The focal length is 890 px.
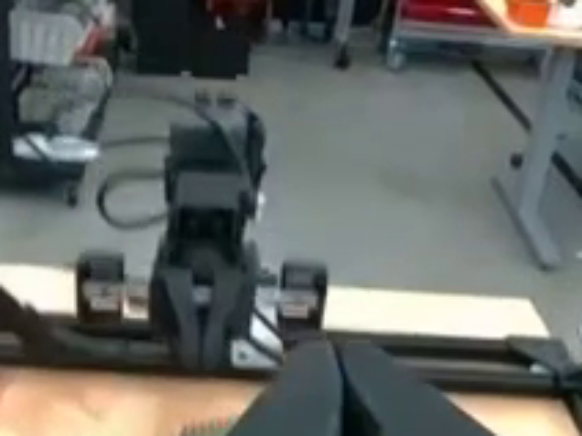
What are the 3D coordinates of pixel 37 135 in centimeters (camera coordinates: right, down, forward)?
(-83.1, -26.8, 285.1)

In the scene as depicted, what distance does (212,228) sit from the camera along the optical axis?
0.639 meters

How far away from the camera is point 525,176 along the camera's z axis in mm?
2981

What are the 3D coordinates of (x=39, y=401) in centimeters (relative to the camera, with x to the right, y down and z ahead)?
(-22.4, 16.3, 77.5)

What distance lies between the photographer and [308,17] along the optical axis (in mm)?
4554

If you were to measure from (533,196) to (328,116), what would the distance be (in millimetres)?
1104

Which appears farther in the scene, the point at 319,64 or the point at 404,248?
the point at 319,64

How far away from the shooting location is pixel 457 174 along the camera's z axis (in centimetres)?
341.7

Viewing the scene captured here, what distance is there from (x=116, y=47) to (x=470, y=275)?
2033mm

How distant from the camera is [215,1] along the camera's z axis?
13.661 feet

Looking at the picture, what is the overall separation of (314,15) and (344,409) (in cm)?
459.0

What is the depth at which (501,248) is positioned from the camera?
2.911 m

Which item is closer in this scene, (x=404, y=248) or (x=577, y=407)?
(x=577, y=407)

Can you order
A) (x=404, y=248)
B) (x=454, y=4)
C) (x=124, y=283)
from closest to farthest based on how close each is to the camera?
(x=124, y=283)
(x=404, y=248)
(x=454, y=4)

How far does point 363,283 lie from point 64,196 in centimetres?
100.7

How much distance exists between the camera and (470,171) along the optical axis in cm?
345.8

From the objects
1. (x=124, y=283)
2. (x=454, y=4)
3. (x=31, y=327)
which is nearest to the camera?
(x=124, y=283)

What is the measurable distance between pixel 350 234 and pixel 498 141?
116.4cm

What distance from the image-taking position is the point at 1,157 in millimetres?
2747

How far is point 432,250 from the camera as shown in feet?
9.312

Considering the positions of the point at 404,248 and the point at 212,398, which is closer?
the point at 212,398

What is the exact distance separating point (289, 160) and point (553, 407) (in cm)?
253.7

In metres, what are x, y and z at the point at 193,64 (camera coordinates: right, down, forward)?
(-0.455, -0.705, 4.068)
